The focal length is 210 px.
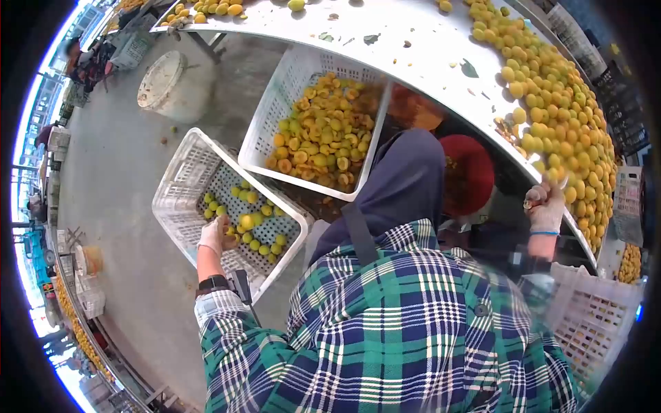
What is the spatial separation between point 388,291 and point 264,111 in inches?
23.64

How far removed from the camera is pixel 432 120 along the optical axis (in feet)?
2.37

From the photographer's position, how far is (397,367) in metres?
0.12

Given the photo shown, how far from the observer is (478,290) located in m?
0.17

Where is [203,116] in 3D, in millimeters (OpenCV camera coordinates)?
(-677, -451, 879)

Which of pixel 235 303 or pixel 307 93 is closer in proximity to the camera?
pixel 235 303

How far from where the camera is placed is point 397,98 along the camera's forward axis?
58.6 centimetres

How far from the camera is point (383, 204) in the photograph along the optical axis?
13.40 inches

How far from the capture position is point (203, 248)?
1.250ft

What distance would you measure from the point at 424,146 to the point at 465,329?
0.924ft

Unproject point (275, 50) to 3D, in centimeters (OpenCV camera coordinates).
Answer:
(-29.7, -77.5, 84.0)

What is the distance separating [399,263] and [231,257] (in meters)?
0.75

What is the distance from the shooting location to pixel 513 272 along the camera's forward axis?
26.3 cm

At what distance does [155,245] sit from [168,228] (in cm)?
45.2

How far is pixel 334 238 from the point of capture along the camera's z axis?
0.38 meters

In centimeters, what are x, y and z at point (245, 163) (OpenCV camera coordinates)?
(-25.4, -11.5, 56.4)

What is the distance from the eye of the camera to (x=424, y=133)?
1.121 ft

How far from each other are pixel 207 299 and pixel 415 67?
2.132 ft

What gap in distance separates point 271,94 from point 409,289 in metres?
0.64
